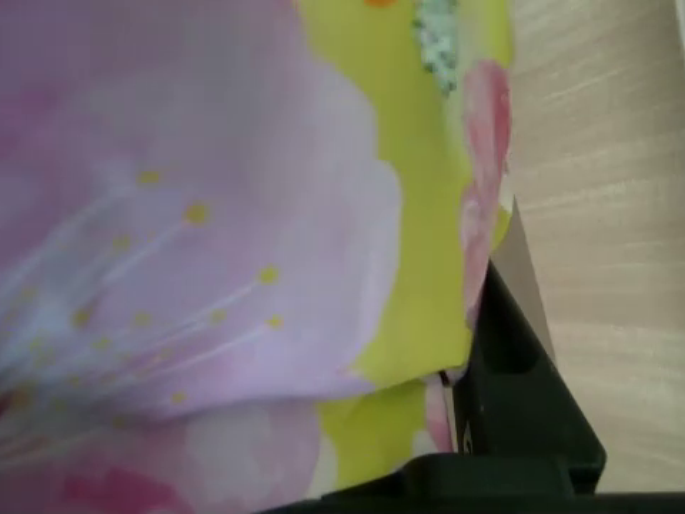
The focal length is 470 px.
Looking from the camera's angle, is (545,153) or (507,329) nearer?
(507,329)

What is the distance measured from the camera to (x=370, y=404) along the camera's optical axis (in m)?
0.072

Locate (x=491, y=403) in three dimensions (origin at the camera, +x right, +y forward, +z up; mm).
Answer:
(25, 75, -24)

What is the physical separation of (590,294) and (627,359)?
6.8 centimetres

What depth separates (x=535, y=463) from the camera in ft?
0.207

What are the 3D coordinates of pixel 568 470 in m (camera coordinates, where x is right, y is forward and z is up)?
(0.033, 0.065, -0.031)

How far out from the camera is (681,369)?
36.8 cm

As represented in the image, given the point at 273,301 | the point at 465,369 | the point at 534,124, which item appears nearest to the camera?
the point at 273,301

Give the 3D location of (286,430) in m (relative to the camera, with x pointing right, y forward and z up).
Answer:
(-0.008, 0.065, -0.024)

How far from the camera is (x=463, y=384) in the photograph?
8.1 cm

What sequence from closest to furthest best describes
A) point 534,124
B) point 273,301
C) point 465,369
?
point 273,301, point 465,369, point 534,124

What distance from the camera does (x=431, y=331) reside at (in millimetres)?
72

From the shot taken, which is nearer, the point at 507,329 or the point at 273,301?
the point at 273,301

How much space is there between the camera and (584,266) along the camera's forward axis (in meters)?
0.425

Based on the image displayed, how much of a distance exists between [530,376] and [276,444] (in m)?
0.044

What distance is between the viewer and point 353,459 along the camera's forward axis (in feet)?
0.222

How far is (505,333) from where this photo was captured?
0.088 m

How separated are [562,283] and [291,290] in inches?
17.91

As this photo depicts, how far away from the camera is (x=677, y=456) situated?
400 millimetres

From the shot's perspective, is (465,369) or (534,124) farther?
(534,124)

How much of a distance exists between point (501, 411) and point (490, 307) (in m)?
0.023
